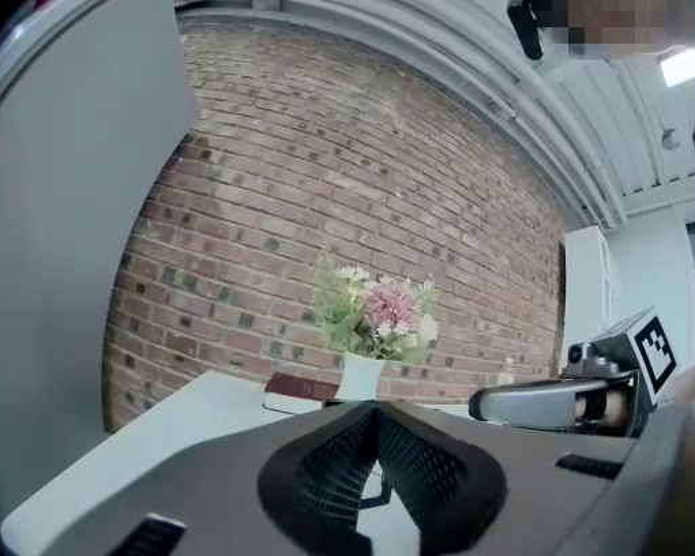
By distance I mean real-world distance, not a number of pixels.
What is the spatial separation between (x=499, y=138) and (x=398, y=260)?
4.163 feet

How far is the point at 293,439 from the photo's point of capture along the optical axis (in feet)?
0.199

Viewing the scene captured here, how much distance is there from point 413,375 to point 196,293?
75.0 centimetres

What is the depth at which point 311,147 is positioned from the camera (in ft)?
2.271

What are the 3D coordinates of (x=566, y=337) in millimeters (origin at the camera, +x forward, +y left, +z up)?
(834, -1369, -365)

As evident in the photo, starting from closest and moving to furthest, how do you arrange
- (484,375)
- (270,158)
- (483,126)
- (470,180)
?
(270,158), (484,375), (470,180), (483,126)

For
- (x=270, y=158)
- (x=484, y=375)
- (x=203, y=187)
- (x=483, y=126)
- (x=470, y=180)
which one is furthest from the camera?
(x=483, y=126)

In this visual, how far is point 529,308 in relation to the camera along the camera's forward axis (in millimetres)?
867

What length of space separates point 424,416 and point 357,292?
0.181 meters

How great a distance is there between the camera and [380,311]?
21.2cm

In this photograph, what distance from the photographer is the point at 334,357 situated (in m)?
0.613

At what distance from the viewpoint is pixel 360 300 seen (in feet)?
0.783

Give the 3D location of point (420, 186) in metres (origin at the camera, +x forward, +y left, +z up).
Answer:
(0.780, -0.291, 0.386)

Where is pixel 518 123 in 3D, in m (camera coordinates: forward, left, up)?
(0.950, -1.134, 1.124)

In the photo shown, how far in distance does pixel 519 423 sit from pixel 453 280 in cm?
73.6

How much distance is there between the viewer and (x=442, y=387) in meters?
0.681

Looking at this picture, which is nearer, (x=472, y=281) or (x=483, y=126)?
(x=472, y=281)

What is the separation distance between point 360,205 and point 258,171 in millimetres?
365

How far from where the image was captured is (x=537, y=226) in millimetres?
988

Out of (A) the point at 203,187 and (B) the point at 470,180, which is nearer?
(A) the point at 203,187

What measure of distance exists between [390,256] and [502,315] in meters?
0.645

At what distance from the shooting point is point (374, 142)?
2.485 feet

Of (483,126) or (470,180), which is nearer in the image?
(470,180)
